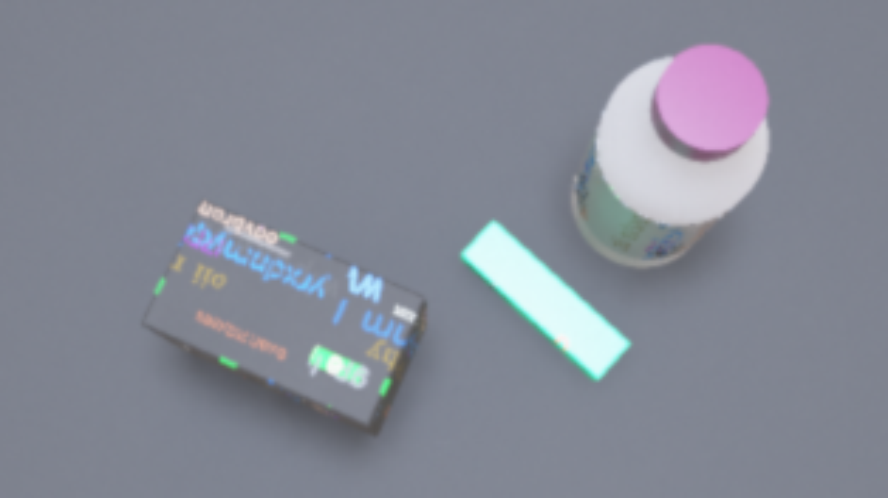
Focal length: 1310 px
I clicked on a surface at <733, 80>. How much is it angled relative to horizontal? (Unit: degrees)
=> 0 deg
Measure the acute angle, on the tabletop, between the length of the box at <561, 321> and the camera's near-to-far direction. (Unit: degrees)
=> 51 deg
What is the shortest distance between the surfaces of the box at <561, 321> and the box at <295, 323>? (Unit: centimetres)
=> 2.6 centimeters
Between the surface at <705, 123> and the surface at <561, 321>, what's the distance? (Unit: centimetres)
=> 12.4 centimeters
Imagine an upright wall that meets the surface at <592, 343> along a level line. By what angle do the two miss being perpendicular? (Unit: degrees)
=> 1 deg
